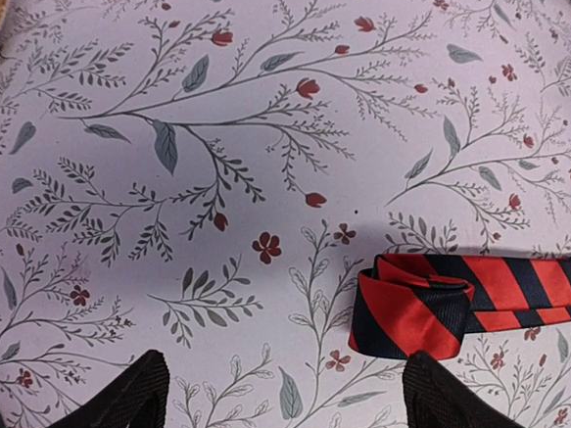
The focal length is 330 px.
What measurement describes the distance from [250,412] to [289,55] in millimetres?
232

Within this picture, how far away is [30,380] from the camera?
0.571 ft

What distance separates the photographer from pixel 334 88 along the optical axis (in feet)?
0.680

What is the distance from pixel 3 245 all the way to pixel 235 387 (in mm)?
198

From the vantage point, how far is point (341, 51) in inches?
8.34

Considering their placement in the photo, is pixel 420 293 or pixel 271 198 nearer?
pixel 420 293

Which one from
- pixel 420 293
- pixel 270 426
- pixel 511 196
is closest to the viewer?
pixel 420 293

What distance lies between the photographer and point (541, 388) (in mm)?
177

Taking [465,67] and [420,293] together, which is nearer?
[420,293]

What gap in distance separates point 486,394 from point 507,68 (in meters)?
0.250

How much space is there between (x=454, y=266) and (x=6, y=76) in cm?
38.5

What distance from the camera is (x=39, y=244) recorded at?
189 millimetres

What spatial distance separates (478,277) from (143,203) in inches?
8.34

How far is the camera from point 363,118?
0.670ft

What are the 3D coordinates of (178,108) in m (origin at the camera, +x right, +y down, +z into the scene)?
(-0.070, -0.069, 0.204)

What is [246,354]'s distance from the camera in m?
0.182

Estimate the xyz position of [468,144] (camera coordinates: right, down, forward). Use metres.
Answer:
(0.126, -0.047, 0.203)

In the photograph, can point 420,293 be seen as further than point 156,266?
No

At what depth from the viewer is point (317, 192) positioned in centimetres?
19.7

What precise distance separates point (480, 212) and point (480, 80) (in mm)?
103

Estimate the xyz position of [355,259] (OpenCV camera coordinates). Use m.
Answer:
(0.041, 0.026, 0.191)

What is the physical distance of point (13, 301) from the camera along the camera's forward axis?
0.182m

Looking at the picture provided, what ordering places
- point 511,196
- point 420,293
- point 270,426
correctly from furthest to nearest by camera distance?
point 511,196 > point 270,426 > point 420,293
